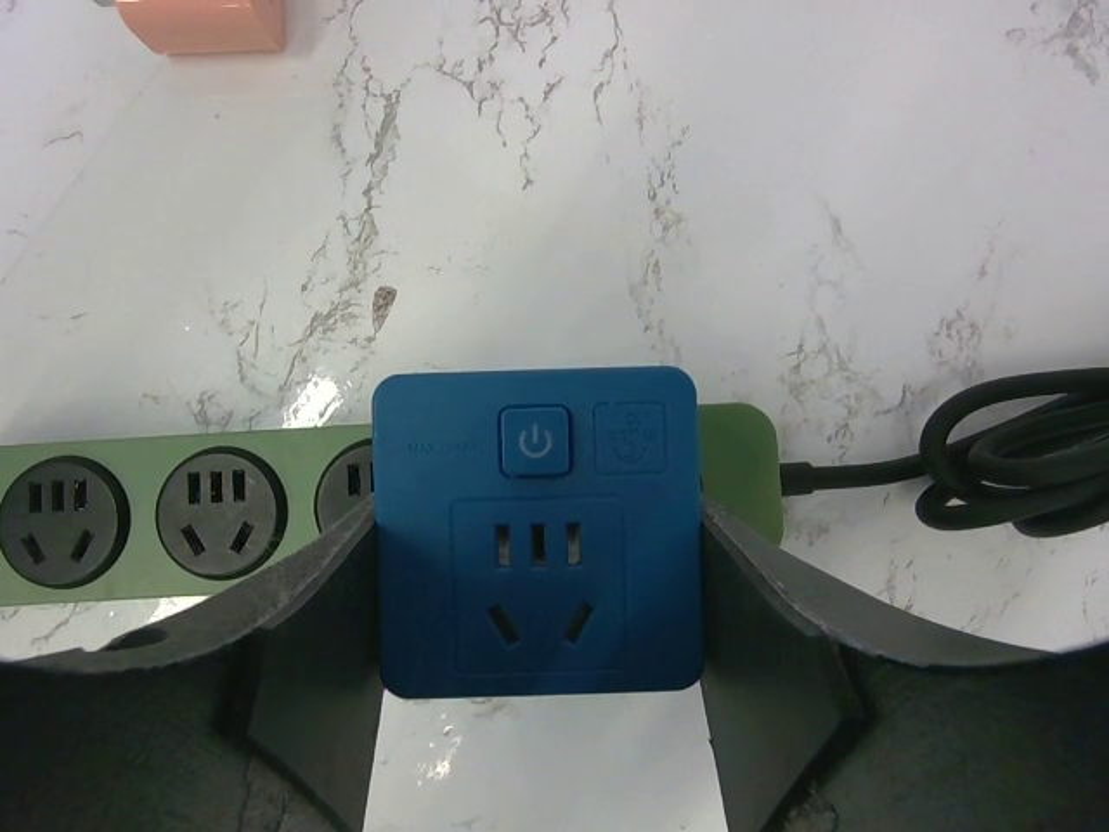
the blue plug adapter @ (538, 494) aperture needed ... 2.3 inches.
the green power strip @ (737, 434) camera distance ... 7.4 inches.
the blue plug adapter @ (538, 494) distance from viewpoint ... 4.8 inches.
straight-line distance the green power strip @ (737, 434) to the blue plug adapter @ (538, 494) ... 3.3 inches.
